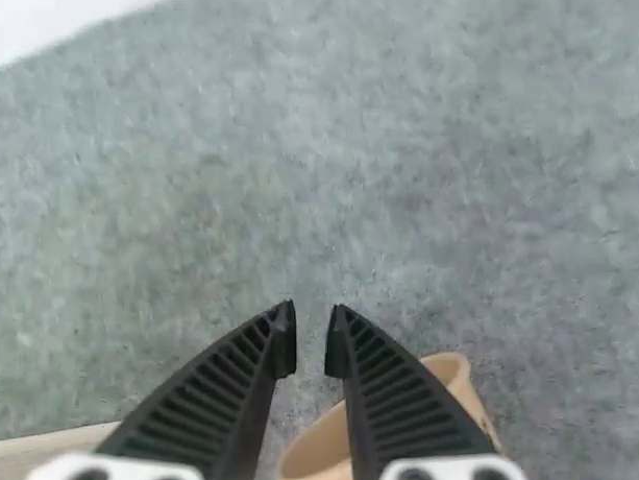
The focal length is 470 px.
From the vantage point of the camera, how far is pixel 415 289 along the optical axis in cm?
20.8

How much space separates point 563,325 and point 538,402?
3.3 cm

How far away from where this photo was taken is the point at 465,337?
7.93 inches

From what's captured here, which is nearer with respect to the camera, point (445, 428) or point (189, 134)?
point (445, 428)

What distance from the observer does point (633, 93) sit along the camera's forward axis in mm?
201

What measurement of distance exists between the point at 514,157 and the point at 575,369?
3.60 inches

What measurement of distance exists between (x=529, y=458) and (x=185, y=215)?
18.6cm

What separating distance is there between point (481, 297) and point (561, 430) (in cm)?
6.0

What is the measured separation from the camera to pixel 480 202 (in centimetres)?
20.7

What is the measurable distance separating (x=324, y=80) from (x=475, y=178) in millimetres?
85

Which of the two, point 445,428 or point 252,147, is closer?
point 445,428

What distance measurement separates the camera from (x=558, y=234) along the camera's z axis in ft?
0.66

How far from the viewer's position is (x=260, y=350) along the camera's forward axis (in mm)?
116

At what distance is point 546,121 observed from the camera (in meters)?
0.21

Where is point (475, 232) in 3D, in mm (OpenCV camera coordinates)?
(68, -3, 206)

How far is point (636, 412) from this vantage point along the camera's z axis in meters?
0.18

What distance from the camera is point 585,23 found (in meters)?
0.21

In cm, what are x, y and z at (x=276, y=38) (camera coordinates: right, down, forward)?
(-2.1, -10.1, 23.7)

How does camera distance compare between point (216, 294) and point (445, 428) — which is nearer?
point (445, 428)

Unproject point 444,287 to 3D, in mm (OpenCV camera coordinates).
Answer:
(54, 21, 206)

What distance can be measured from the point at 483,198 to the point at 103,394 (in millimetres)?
200
